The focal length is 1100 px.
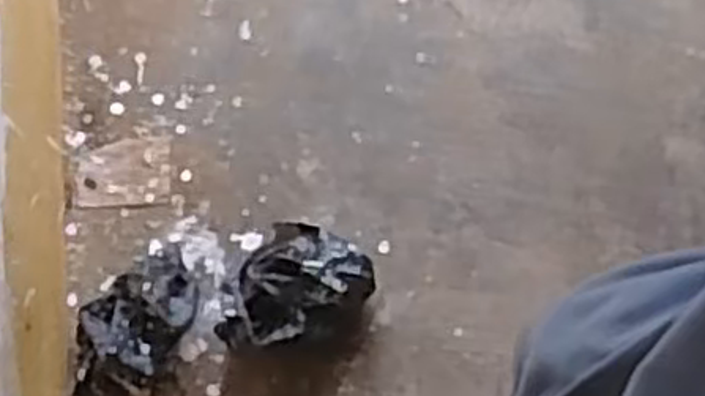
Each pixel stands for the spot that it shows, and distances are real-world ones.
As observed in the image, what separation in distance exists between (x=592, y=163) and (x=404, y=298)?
30.9 cm

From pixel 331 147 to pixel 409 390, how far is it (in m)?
0.333

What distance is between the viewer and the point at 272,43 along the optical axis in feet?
4.936

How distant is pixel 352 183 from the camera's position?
1456 millimetres

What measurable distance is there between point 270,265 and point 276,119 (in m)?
0.222

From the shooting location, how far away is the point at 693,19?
1.553m

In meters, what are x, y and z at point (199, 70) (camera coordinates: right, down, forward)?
(-0.207, -0.173, 1.485)

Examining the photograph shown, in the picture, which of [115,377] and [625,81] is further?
[625,81]

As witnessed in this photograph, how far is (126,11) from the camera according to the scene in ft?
4.930

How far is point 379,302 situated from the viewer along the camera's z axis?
1417mm

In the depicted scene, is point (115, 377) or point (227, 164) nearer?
point (115, 377)

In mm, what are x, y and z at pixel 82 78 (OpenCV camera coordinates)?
(-367, -164, 1479)

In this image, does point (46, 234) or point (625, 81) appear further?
point (625, 81)

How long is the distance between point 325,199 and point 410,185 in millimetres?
113

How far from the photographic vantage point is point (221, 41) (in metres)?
1.503

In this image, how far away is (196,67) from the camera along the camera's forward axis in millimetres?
1487

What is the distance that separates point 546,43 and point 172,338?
25.57 inches

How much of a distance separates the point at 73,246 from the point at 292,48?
15.76 inches

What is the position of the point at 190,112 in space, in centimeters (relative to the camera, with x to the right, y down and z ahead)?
(-21.8, -11.4, 146.8)

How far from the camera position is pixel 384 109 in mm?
1491

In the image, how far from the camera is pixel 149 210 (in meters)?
1.425
